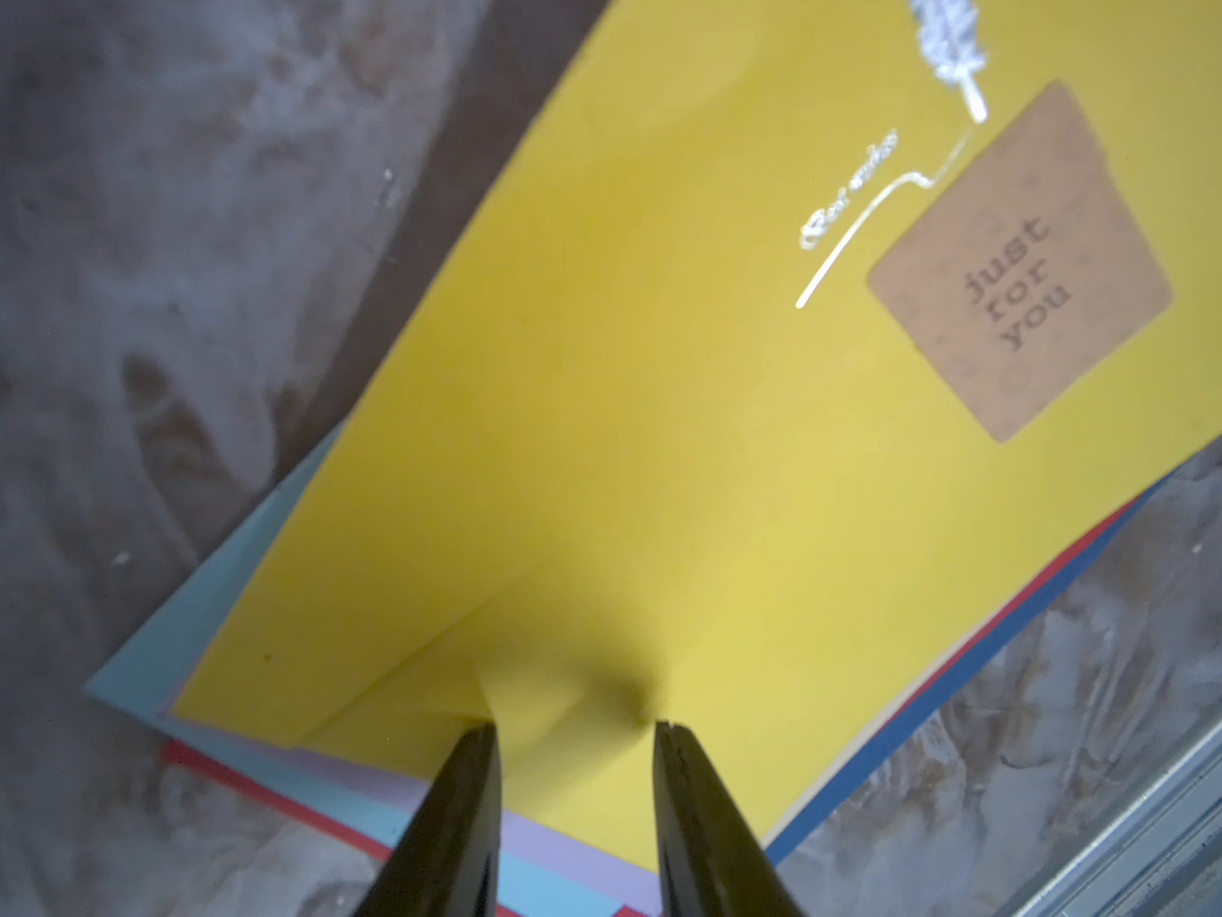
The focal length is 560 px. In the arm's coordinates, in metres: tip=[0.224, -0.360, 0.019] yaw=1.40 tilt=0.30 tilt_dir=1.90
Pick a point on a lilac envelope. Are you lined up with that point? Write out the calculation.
Lilac envelope: pixel (566, 848)
Where the gripper would land: (577, 753)
Offset right in the picture ≈ -0.002 m
Offset up in the picture ≈ -0.023 m
Picture right, in the arm's axes = (cos(yaw), sin(yaw)) = (cos(1.40), sin(1.40)) = (0.170, 0.985)
Picture up, in the arm's axes = (-sin(yaw), cos(yaw)) = (-0.985, 0.170)
Move = offset right × picture right + offset up × picture up = -0.002 × (0.170, 0.985) + (-0.023) × (-0.985, 0.170) = (0.022, -0.006) m
Target = tip + move = (0.224, -0.360) + (0.022, -0.006) = (0.246, -0.366) m
Length of the move = √(0.022² + (-0.006)²) = 0.023 m
Lined up (within 0.02 m)? 0.023 ≥ 0.02, so no
